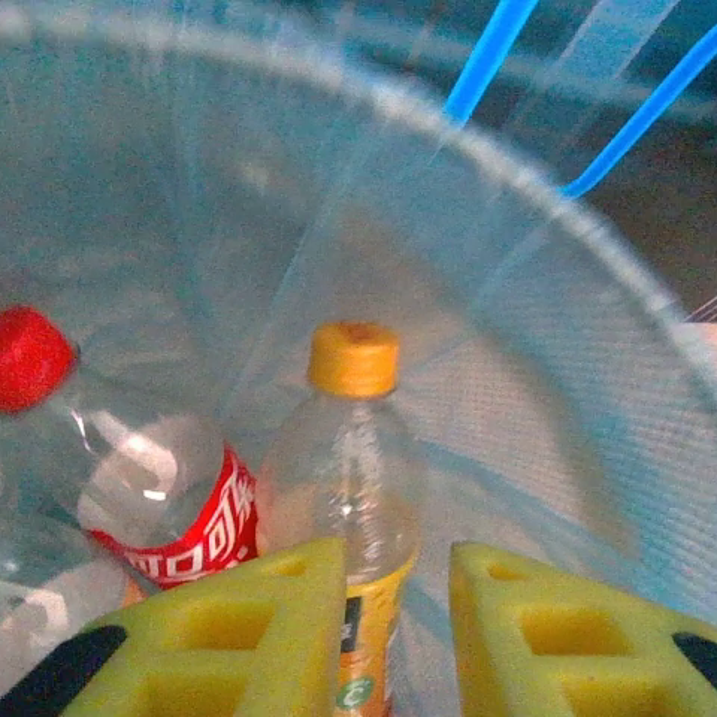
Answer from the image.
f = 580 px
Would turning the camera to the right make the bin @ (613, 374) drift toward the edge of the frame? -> No
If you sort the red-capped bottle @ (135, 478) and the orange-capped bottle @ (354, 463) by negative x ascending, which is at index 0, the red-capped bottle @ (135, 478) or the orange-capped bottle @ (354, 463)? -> The orange-capped bottle
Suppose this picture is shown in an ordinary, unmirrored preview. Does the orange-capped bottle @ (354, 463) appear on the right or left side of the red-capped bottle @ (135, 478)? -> Right
